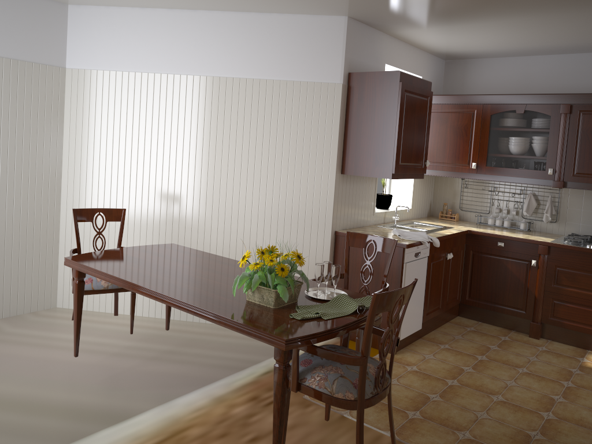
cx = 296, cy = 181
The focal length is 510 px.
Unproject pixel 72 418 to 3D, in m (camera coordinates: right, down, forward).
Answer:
(-1.13, 1.20, 2.59)

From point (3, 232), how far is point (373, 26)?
10.7ft

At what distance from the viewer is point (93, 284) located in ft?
10.0

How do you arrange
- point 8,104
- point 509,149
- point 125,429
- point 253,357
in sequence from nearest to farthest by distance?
point 125,429 → point 253,357 → point 8,104 → point 509,149

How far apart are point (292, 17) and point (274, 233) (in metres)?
1.66

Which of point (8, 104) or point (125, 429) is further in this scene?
point (8, 104)

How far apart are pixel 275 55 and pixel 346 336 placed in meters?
2.34

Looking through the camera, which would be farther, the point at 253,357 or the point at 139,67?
the point at 139,67

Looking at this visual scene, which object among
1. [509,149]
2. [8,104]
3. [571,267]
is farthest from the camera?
[509,149]

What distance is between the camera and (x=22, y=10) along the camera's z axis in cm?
380

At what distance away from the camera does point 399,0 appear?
335cm

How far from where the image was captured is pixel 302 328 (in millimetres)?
1933

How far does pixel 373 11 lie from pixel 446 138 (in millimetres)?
1664

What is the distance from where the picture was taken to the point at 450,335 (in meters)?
4.16

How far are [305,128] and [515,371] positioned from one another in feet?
7.47

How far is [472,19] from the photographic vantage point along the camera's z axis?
12.1 feet

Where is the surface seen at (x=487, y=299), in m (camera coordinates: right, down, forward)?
(1.68, 1.04, 4.49)

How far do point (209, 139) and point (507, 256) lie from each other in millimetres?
2705

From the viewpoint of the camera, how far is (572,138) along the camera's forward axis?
4175 mm

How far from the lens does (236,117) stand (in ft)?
13.0

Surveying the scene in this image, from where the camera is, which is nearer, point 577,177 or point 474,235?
point 577,177

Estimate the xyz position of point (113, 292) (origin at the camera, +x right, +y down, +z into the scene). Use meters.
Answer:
(-1.12, 0.68, 3.14)

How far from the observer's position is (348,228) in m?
4.13
